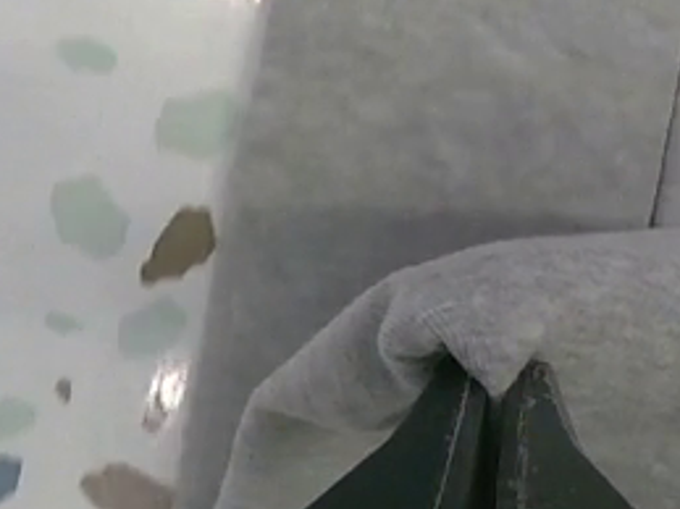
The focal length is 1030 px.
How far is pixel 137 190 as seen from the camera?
0.24 m

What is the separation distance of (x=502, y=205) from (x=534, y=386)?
12.9cm

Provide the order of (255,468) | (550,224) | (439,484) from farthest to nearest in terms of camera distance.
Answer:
(550,224) → (255,468) → (439,484)

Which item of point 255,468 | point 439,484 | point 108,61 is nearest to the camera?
point 439,484

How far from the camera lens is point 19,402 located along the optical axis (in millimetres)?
241

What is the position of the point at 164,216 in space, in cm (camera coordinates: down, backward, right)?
(-0.9, -23.9, -3.8)

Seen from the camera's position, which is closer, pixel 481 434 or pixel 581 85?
pixel 481 434

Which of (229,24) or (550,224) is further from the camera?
(550,224)

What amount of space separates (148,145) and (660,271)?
0.12 metres

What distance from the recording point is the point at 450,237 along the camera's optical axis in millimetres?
252

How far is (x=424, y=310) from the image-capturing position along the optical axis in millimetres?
149

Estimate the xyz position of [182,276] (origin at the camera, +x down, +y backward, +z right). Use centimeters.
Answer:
(0.5, -24.3, -3.4)

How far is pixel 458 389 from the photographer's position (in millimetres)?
128

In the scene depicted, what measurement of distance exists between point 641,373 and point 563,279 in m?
0.02

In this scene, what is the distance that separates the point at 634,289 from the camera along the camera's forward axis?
15.7 centimetres

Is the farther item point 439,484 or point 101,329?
point 101,329

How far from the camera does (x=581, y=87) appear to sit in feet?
0.82

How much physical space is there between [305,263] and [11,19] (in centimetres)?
8.1

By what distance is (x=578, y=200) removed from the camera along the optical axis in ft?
0.84

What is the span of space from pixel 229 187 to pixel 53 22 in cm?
5.0

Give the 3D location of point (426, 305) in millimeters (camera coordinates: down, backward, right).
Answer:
(7, -149, 13)

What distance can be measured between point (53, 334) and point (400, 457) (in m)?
0.15

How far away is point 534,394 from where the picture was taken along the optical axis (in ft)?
0.40
